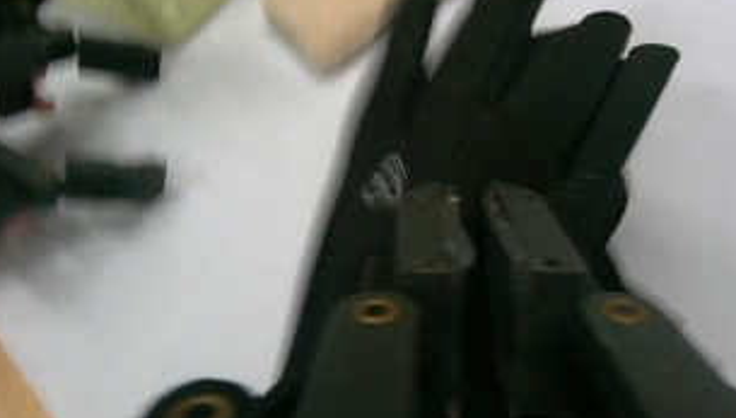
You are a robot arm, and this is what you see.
So how far away from us is the black glove @ 515,90 in this picture? I need it in centimeters. 12.3cm.
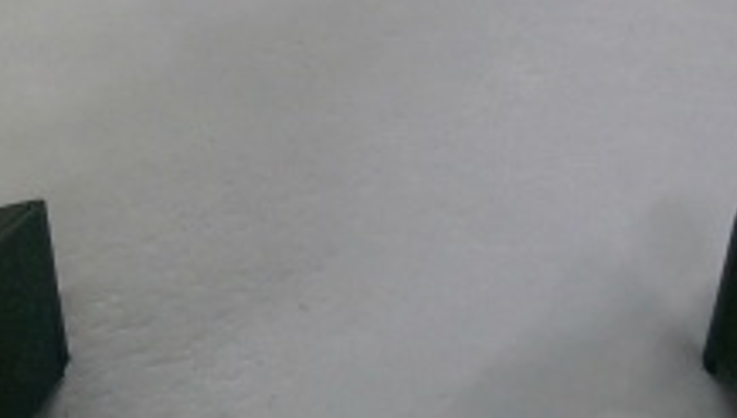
So how far away from us is the surface at 361,242 in this picture? I need it in centimeters. 10.8cm.
